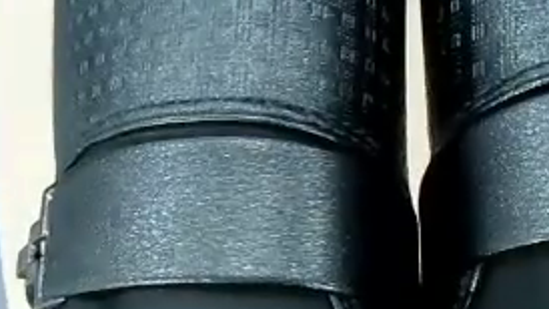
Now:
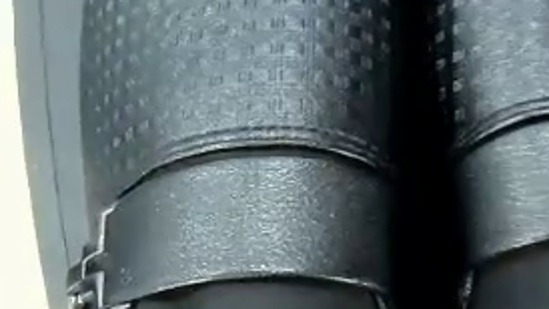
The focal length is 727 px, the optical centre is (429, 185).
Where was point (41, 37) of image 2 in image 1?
out of view
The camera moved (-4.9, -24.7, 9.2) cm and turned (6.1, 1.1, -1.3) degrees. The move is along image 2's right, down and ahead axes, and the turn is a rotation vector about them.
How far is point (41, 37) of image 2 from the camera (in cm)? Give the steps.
Match in image 1: out of view, so can't triangulate
Depth by eye ≈ 19.2 cm
